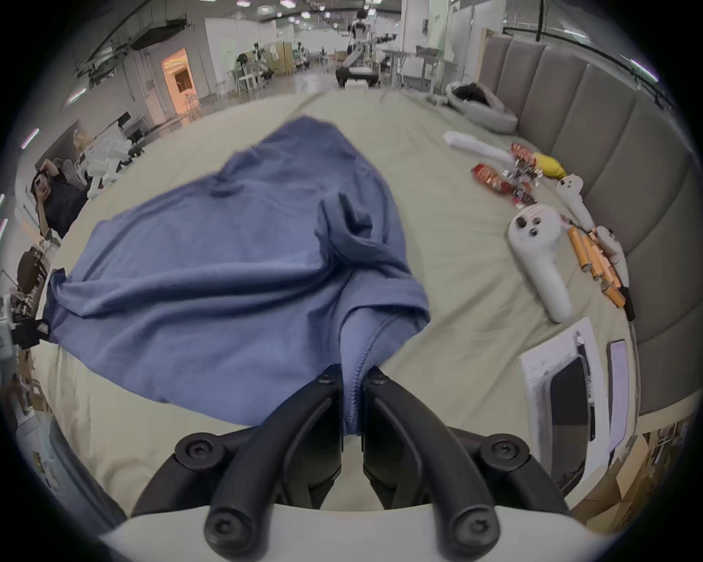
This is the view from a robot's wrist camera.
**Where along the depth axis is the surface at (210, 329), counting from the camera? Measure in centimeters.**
Approximately 14.9 centimeters.

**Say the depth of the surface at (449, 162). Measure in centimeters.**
Approximately 26.3 centimeters.

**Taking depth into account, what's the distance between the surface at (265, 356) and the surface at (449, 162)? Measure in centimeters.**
Approximately 34.4 centimeters.

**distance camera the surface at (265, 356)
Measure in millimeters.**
Approximately 141 millimeters.

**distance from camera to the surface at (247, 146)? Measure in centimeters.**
Approximately 30.0 centimeters.

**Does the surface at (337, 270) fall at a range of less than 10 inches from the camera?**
Yep.

